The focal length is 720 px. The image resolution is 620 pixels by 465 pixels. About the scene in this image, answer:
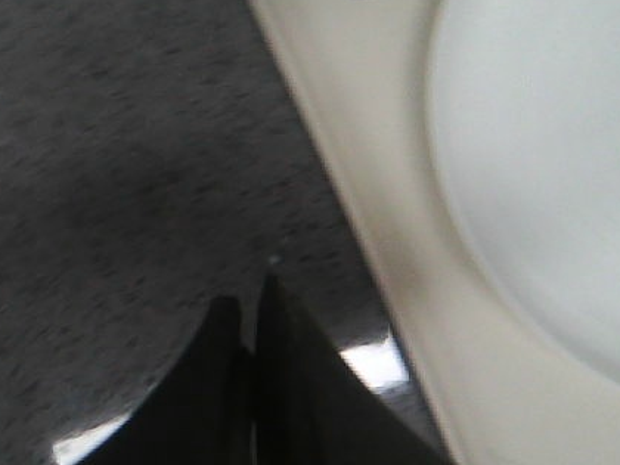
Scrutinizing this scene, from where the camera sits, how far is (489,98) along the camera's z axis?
0.778 feet

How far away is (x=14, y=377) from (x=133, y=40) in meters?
0.116

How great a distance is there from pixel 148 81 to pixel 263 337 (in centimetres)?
13.7

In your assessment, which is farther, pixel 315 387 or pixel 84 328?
pixel 84 328

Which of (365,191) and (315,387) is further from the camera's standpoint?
(365,191)

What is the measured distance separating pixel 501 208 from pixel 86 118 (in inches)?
5.45

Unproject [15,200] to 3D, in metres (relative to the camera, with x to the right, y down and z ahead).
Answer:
(-0.096, -0.010, 0.231)

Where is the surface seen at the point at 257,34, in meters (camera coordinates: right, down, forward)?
(-0.017, -0.066, 0.238)

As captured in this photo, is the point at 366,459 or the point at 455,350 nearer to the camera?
the point at 366,459

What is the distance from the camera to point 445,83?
22.6 cm

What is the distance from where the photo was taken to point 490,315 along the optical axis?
24.3 centimetres

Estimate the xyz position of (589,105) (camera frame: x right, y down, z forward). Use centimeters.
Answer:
(9.1, -4.2, 24.2)

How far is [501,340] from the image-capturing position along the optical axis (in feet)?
0.799

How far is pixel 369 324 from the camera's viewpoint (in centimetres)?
24.1

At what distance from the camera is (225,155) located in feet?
0.778

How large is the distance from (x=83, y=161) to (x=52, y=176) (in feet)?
0.036

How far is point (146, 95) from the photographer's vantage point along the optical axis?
23.5 cm

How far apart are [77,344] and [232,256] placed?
5.7 cm

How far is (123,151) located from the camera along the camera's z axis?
0.234 meters

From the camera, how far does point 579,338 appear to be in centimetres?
24.0

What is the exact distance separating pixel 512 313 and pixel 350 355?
0.054m
